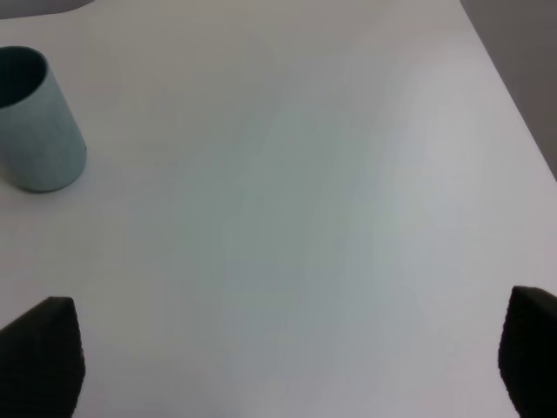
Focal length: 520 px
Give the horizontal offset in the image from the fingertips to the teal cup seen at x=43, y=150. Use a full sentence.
The arm's lateral step to align the jaws with the teal cup seen at x=43, y=150 is 17.9 cm left.

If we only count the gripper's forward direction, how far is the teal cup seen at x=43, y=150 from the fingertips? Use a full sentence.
To be level with the teal cup seen at x=43, y=150, the gripper must still advance 28.8 cm.

